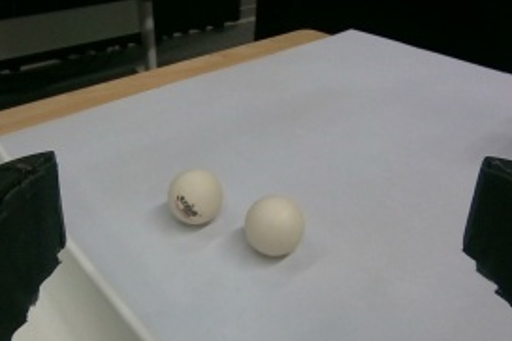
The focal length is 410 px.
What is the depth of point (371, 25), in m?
1.178
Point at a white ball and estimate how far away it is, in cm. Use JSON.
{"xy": [273, 217], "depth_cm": 26.0}
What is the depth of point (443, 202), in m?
0.333
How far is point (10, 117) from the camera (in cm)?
47.3
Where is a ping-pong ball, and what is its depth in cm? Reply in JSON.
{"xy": [194, 191], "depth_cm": 28.4}
